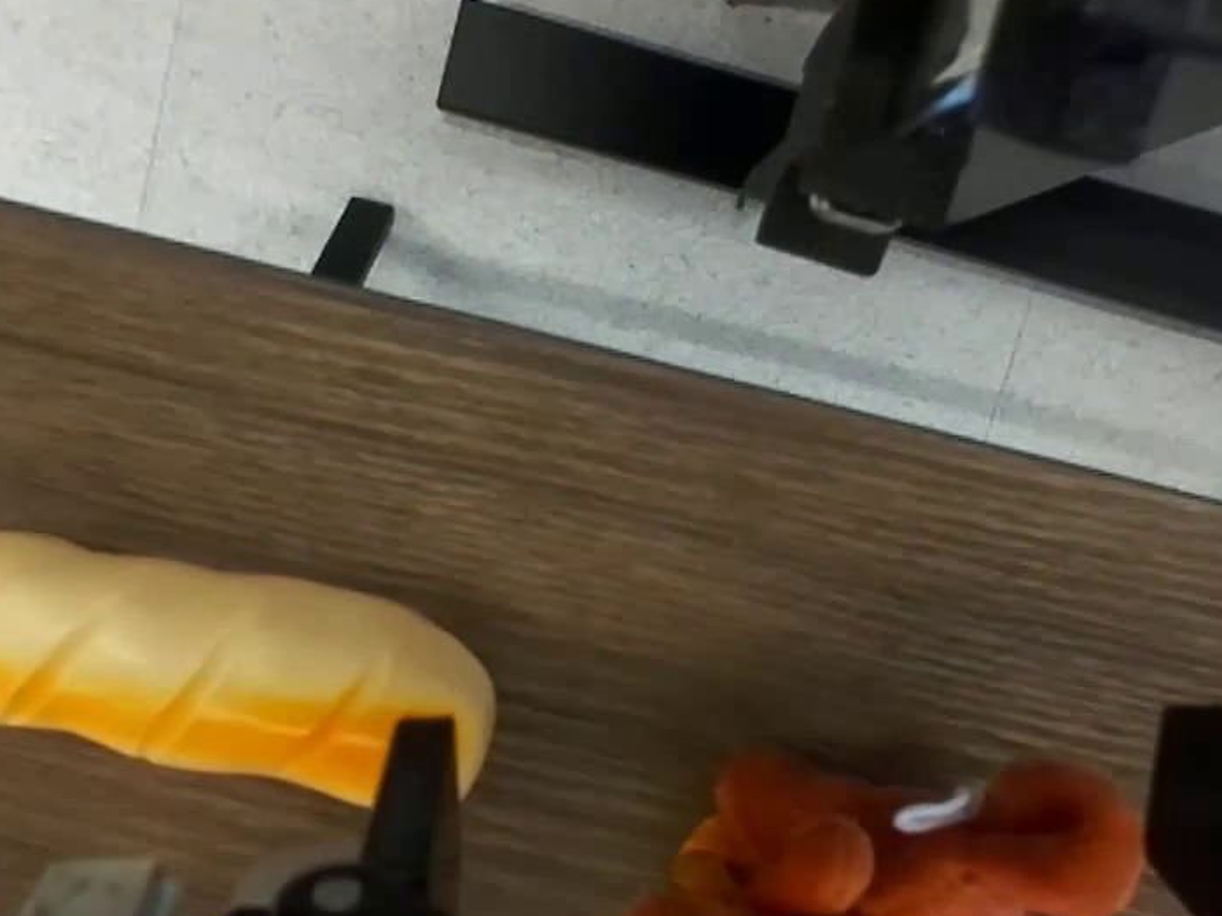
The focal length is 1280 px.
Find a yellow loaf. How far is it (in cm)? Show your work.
Location: (224, 672)
Edges: (153, 759), (193, 567)
Size in pixels = √((193 − 153)² + (759 − 567)²) = 196 px
Actual size ≈ 3.1 cm
Distance = focal length × actual size ÷ size in pixels = 1280 × 3.1 ÷ 196 = 20.2 cm
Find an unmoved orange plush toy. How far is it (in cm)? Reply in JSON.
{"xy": [854, 894], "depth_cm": 17.1}
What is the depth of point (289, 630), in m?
0.200
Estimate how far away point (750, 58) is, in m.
0.863
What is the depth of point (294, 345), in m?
0.213
